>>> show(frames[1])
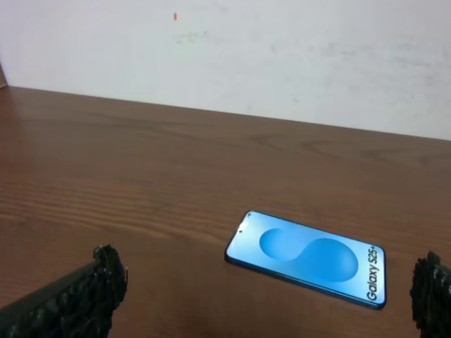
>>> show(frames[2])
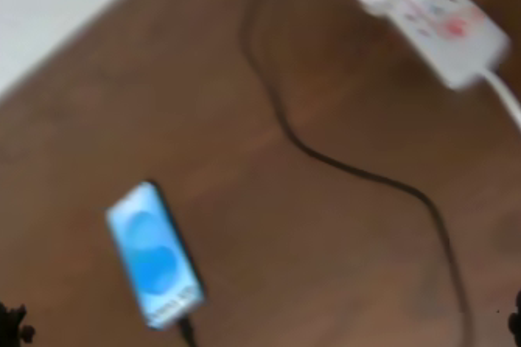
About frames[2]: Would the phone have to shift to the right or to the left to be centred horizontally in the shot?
Right
